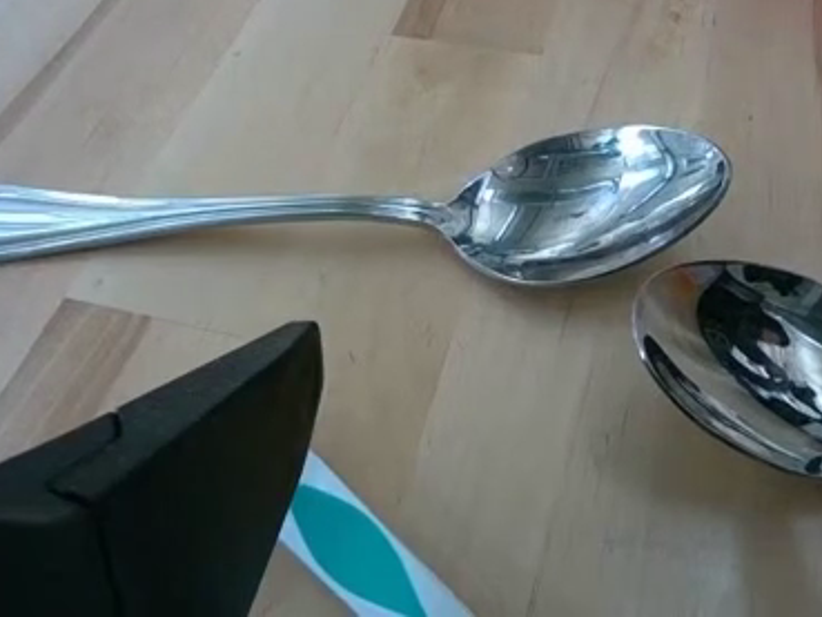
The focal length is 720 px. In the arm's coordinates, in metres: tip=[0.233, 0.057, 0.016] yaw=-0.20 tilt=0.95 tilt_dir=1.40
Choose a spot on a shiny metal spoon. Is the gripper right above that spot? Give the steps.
Shiny metal spoon: pixel (589, 201)
Spot straight below the gripper: (575, 431)
Offset right in the picture: about 0.005 m
Offset up in the picture: about 0.044 m
Picture right, in the arm's axes = (cos(yaw), sin(yaw)) = (cos(-0.20), sin(-0.20)) = (0.980, -0.199)
Picture up, in the arm's axes = (-sin(yaw), cos(yaw)) = (0.199, 0.980)
Move = offset right * picture right + offset up * picture up = 0.005 * (0.980, -0.199) + 0.044 * (0.199, 0.980) = (0.014, 0.042) m
Target = tip + move = (0.233, 0.057) + (0.014, 0.042) = (0.247, 0.099) m
Length of the move = sqrt(0.014^2 + 0.042^2) = 0.044 m
Lined up (within 0.02 m)? 0.044 >= 0.02, so no
